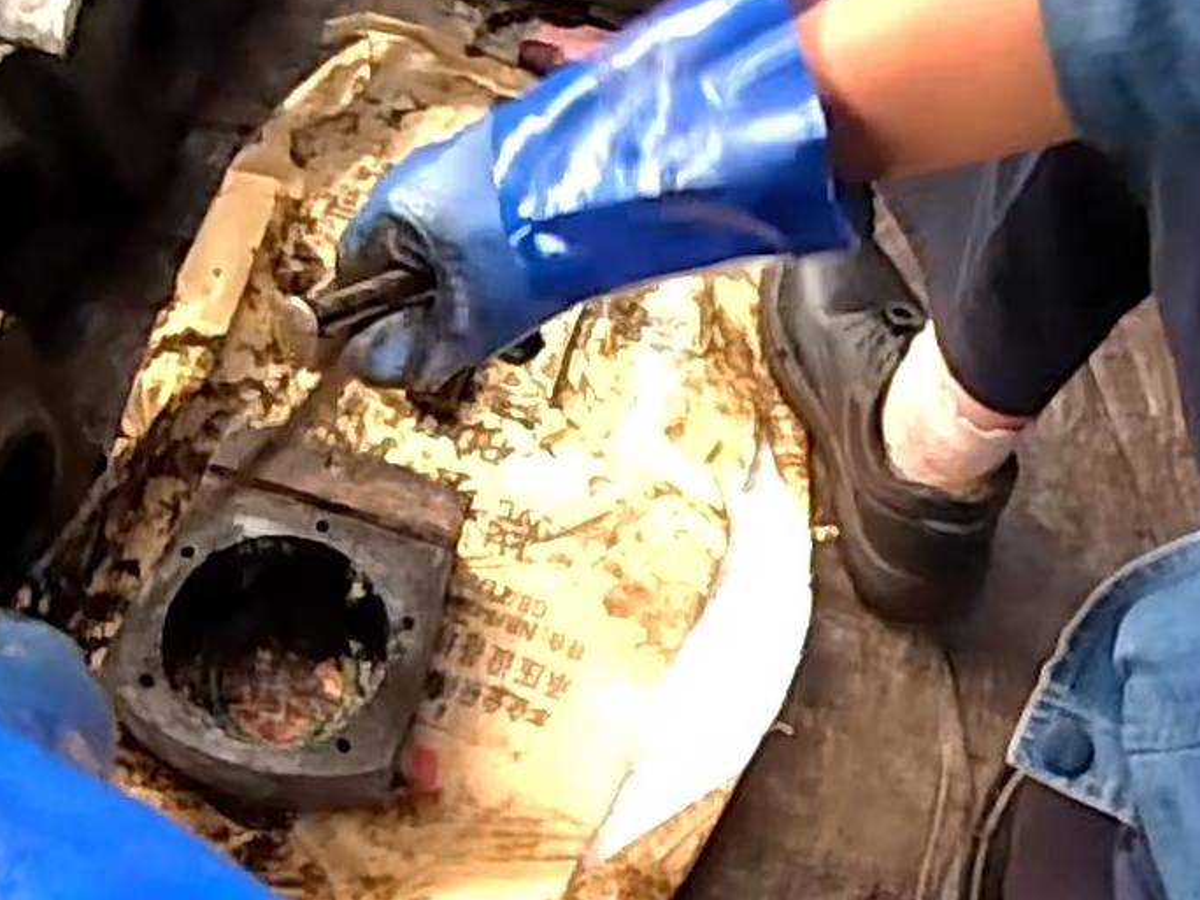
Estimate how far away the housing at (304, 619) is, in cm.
67.7
